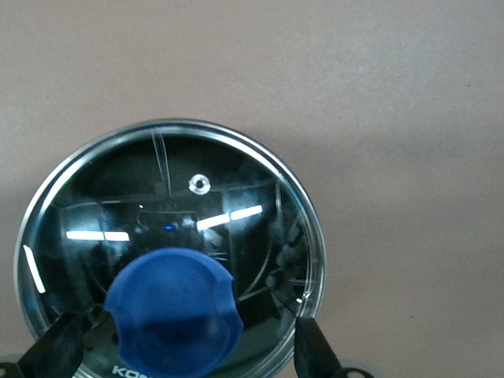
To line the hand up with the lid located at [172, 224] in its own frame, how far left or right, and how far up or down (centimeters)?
Move the gripper 1.1 cm left and 4.6 cm up.
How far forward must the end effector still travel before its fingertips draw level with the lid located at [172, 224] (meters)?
The lid located at [172, 224]: 0.038 m.
